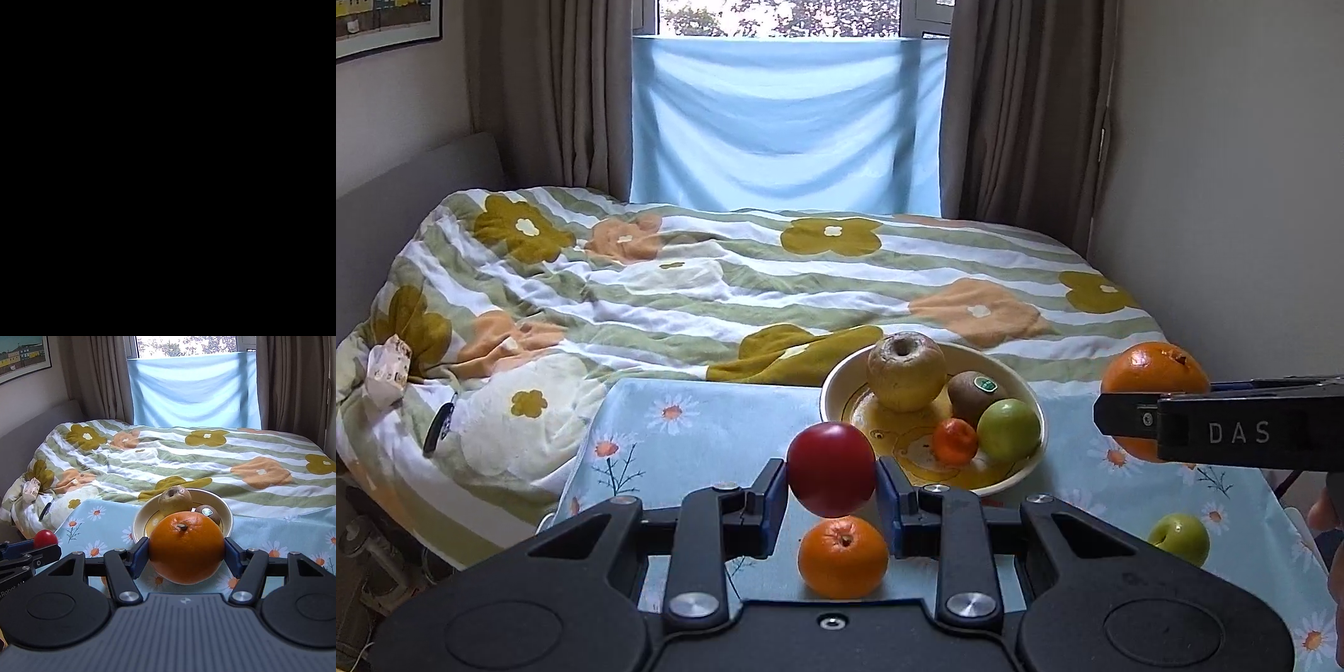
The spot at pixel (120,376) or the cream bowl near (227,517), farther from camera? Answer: The spot at pixel (120,376).
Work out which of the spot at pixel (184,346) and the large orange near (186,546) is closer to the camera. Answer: The large orange near (186,546).
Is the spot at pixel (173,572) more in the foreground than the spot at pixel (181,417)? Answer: Yes.
